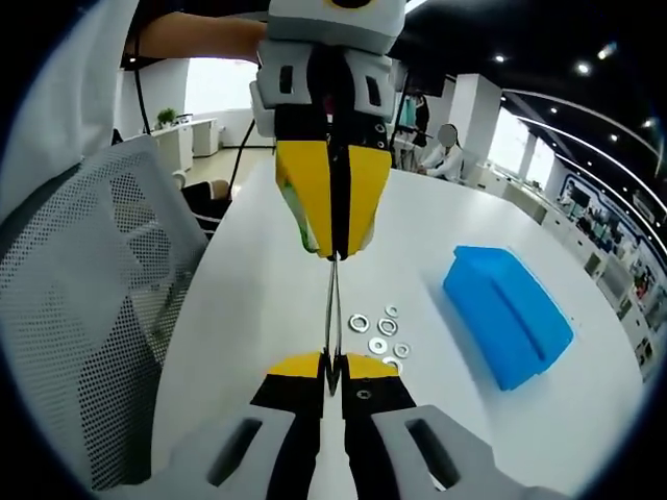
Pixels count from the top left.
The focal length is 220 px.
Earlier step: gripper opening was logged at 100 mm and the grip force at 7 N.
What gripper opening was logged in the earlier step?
The gripper opening was logged at 100 mm.
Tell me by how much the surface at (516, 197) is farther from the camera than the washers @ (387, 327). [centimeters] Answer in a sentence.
Relative to the camera, the surface at (516, 197) is deeper than the washers @ (387, 327) by 200.4 centimeters.
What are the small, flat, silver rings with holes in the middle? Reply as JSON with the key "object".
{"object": "washers"}
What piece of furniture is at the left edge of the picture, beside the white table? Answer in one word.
Chair
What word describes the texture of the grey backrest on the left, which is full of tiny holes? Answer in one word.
Perforated
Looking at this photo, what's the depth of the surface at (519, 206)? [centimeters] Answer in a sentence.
The surface at (519, 206) lies at roughly 224.5 centimeters from the camera.
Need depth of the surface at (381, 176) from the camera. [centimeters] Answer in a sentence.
The scene depth at the surface at (381, 176) is 8.9 centimeters.
